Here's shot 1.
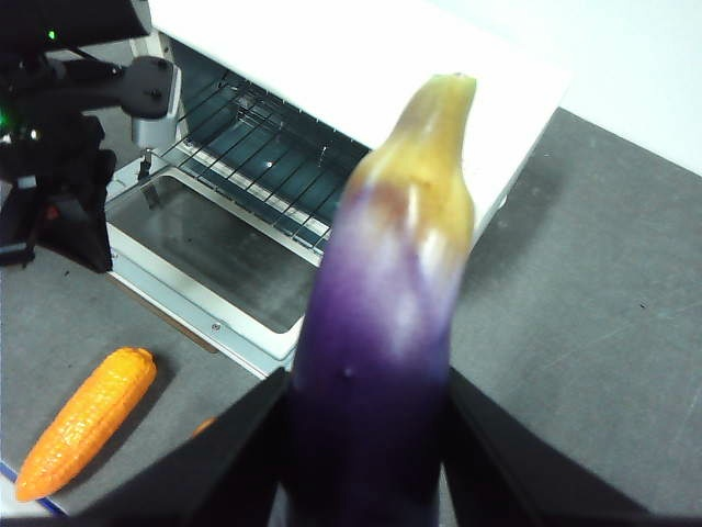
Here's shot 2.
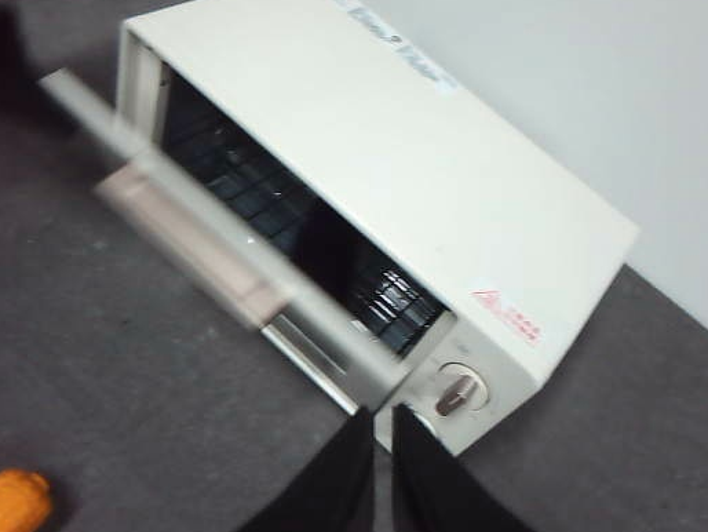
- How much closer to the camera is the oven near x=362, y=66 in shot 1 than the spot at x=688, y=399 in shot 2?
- 26.9 cm
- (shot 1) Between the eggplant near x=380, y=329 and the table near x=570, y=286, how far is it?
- 55.8 cm
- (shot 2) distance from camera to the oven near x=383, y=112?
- 45.8 cm
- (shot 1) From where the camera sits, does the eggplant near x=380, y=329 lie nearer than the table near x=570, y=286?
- Yes
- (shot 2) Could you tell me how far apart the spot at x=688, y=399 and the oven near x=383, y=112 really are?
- 50.0 cm
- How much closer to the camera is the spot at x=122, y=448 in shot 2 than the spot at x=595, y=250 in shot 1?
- 16.4 cm
